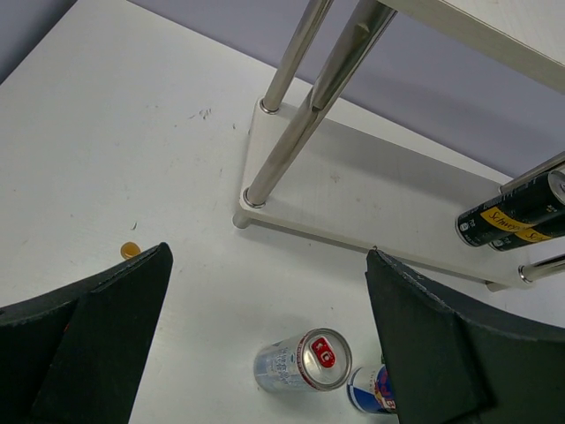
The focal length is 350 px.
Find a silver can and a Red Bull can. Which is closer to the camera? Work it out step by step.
Silver can: pixel (311, 361), depth ≈ 29.7 cm
Red Bull can: pixel (369, 390), depth ≈ 39.0 cm
Comparison: 29.7 < 39.0
Closer to the camera: silver can
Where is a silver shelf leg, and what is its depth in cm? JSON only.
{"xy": [372, 17], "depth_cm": 21.3}
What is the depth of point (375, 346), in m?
0.47
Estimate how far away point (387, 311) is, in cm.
12.1
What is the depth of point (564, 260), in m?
0.50
